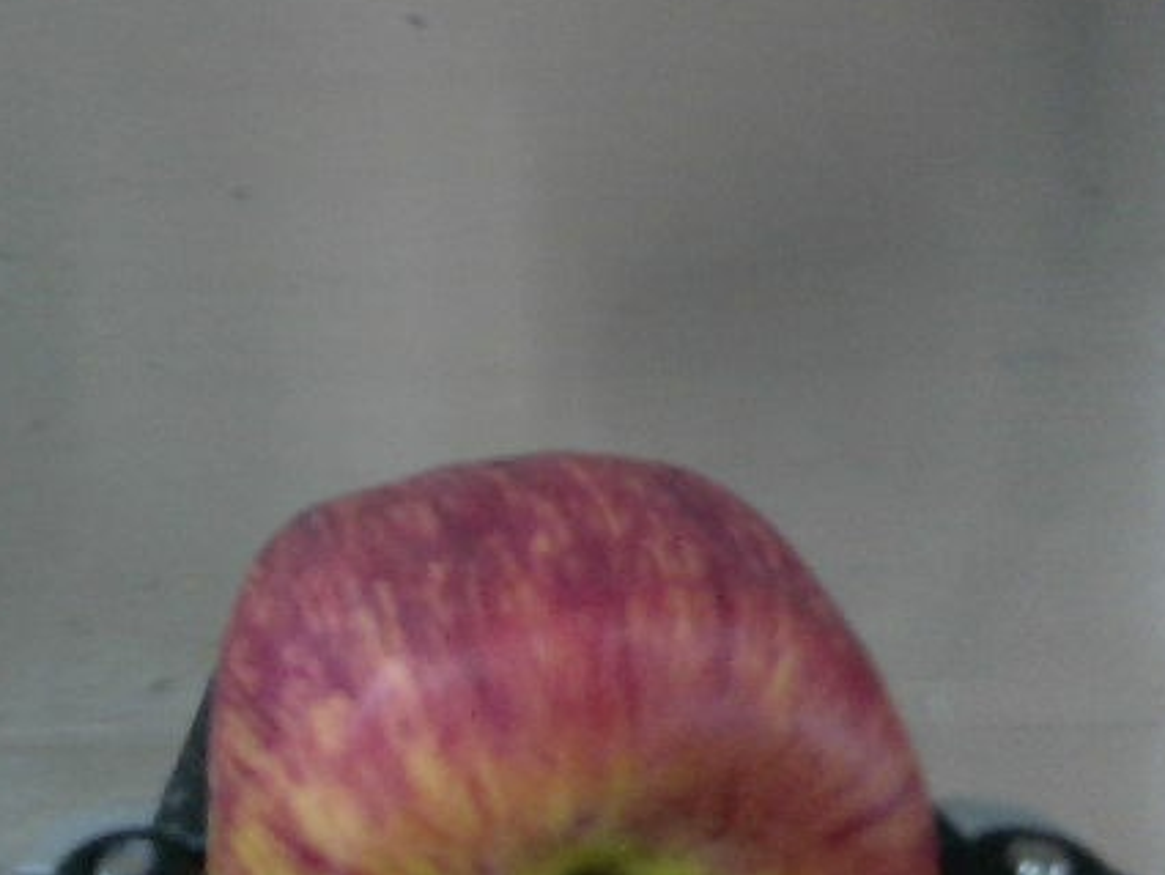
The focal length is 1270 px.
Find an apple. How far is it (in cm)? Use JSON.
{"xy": [549, 689], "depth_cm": 11.4}
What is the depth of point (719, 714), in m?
0.114
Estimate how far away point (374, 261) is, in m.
0.251
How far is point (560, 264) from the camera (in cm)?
25.0
